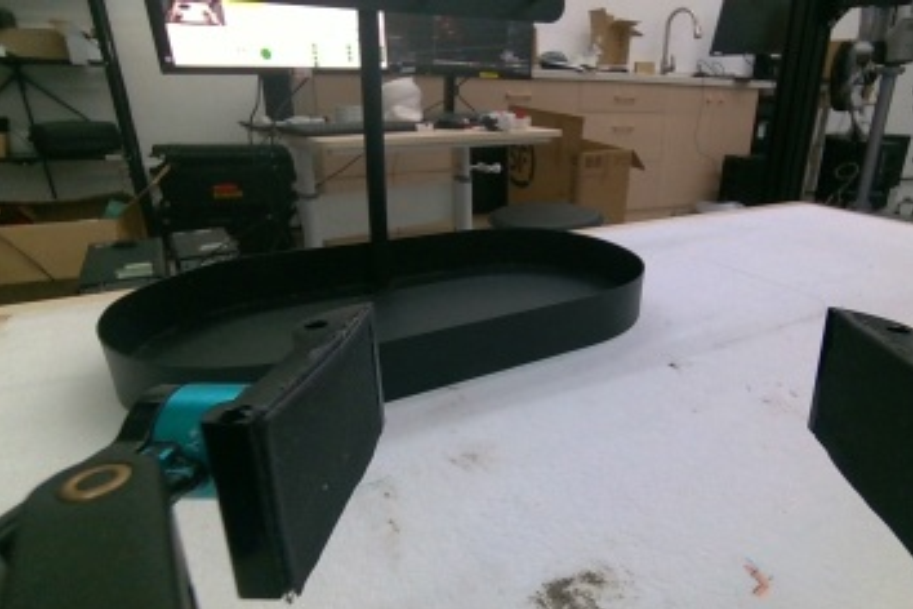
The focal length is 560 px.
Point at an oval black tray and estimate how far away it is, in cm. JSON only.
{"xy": [493, 300], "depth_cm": 37.5}
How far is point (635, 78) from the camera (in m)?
2.86
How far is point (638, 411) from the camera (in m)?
0.25
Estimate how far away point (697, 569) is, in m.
0.17
